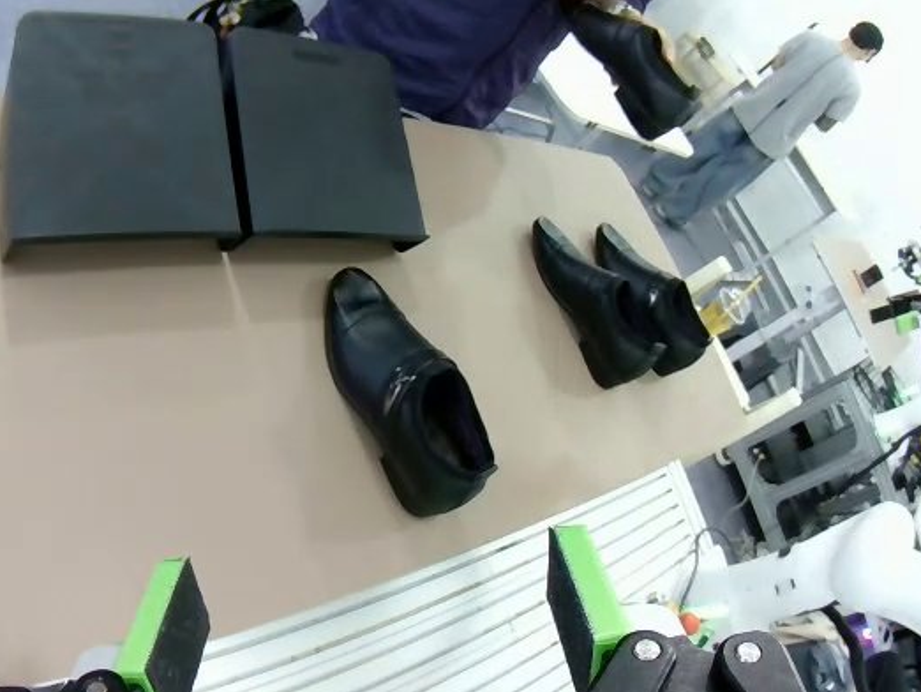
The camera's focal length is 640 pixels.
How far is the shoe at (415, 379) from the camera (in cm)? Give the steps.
Actual size ≈ 10.4 cm
Opposite edges: (356, 412), (451, 360)
Size in pixels = √((451 − 356)² + (412 − 360)²) = 108 px
Distance = focal length × actual size ÷ size in pixels = 640 × 10.4 ÷ 108 = 61.6 cm
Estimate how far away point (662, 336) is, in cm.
86.8
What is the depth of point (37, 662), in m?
0.401
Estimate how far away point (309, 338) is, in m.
0.649
